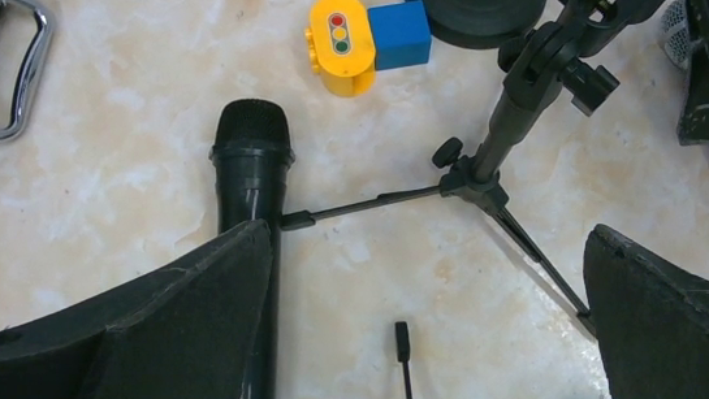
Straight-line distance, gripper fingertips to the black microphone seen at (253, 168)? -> I estimate 20 cm.
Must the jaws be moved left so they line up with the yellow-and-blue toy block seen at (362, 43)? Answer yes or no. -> yes
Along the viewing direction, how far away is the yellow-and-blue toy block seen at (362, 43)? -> Close to 37 cm.
